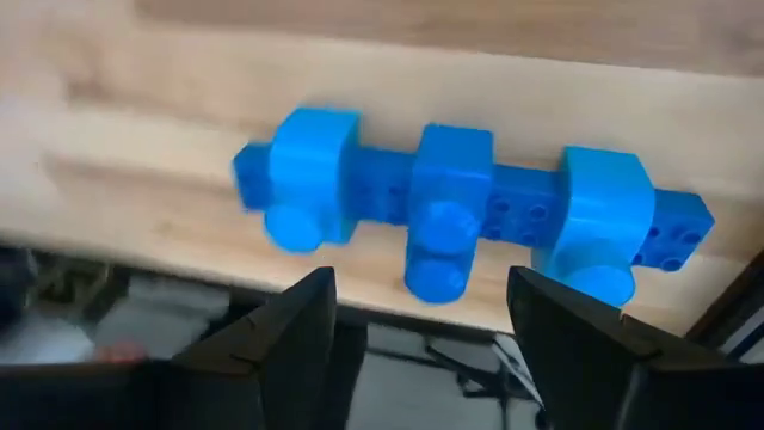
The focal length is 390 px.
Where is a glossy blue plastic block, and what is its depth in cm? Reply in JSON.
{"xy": [451, 172], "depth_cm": 13.4}
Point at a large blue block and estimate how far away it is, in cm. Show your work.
Location: (601, 228)
Edge pixels: (562, 211), (645, 237)
Size in pixels = sqrt((645 - 562)^2 + (237 - 211)^2) = 87 px
True size: about 3.2 cm
Depth = focal length * true size / size in pixels = 390 * 3.2 / 87 = 14.3 cm
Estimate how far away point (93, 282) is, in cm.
29.5
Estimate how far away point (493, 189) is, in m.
0.164
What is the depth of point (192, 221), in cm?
25.5
